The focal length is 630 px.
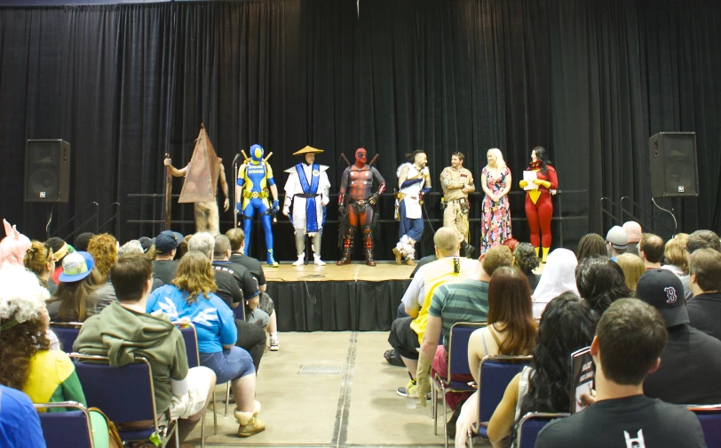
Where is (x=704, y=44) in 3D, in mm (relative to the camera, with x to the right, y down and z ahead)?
(4884, -2552, 8938)

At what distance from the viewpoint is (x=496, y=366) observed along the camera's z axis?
7.41 feet

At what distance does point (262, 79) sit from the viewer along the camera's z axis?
9.03m

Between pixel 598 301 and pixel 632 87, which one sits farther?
pixel 632 87

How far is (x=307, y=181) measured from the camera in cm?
802

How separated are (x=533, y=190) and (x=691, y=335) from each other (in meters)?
6.30

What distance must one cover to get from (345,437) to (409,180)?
4.98 m

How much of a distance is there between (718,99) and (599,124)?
1851mm

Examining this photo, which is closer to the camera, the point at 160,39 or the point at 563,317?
the point at 563,317

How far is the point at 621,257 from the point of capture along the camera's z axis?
3.18m

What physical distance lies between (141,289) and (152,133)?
722 centimetres

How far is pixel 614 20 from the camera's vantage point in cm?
879

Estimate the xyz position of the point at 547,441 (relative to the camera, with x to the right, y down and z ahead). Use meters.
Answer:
(0.38, 0.44, 1.27)

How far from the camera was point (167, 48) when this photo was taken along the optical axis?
9148 millimetres

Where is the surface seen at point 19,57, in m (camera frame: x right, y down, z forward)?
(-4.94, -2.41, 9.12)

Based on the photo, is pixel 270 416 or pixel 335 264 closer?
pixel 270 416

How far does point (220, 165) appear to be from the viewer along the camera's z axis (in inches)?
318

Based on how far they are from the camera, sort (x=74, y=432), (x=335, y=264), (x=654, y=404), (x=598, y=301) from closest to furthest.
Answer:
(x=654, y=404) < (x=74, y=432) < (x=598, y=301) < (x=335, y=264)

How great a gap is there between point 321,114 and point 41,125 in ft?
13.4

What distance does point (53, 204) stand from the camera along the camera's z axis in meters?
7.67

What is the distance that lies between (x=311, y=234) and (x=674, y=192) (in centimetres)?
432

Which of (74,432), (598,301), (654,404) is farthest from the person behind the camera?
(598,301)

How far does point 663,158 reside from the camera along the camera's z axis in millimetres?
7219
